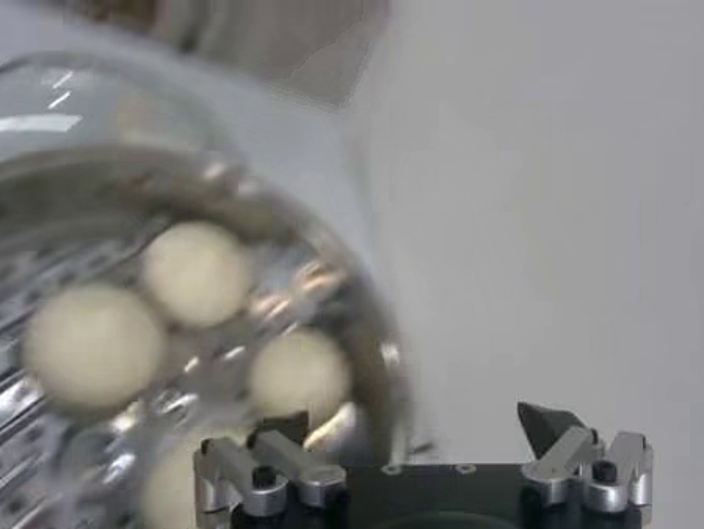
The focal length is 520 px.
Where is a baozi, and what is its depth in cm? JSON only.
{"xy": [94, 344], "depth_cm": 29.7}
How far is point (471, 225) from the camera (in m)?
0.646
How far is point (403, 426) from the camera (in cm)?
35.9
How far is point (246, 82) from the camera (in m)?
0.777
